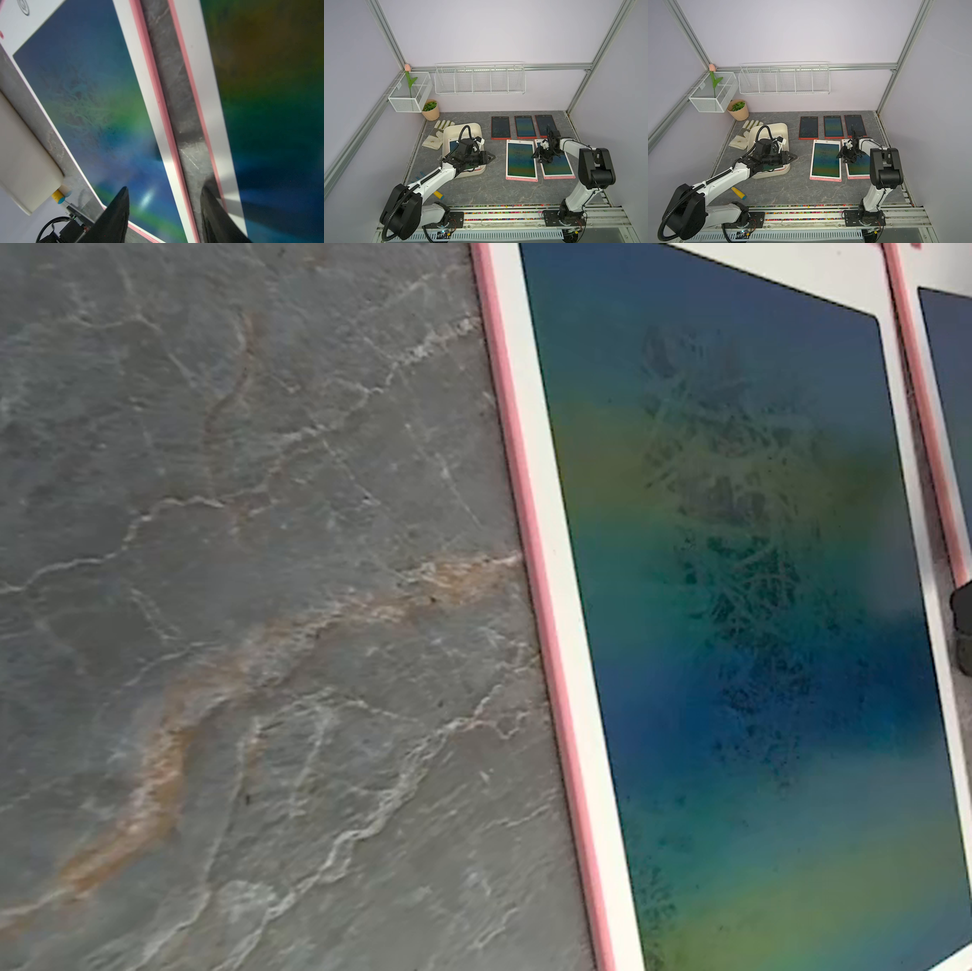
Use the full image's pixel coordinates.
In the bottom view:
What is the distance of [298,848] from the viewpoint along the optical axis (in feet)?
0.68

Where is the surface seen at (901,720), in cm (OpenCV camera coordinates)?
(15.0, 3.7, 32.4)

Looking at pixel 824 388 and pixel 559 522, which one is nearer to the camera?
pixel 559 522

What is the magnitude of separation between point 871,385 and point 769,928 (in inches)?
7.89

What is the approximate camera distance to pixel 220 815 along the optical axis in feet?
0.67

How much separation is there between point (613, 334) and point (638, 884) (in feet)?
0.47

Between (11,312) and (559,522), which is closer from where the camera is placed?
(11,312)

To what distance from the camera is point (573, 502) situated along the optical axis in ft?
0.86

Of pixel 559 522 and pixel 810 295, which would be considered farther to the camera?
pixel 810 295

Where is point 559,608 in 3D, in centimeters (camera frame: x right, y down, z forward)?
(2.1, 0.1, 25.3)

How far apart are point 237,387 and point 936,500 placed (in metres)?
0.27

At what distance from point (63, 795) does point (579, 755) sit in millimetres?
108

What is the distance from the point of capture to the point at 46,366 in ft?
0.68

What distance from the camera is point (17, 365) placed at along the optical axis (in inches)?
8.10

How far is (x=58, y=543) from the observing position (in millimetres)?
201

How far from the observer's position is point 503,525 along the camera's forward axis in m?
0.25

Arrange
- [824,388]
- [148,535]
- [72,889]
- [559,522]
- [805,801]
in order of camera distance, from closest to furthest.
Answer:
[72,889] < [148,535] < [559,522] < [805,801] < [824,388]

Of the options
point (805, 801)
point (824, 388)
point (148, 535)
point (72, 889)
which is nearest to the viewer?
point (72, 889)

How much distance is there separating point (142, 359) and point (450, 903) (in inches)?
4.60

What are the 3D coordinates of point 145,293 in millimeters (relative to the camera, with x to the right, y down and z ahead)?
(-58, -54, 220)

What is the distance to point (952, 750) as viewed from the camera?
0.34 m

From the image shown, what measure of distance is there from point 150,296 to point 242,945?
11.7 centimetres

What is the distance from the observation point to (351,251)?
0.25m
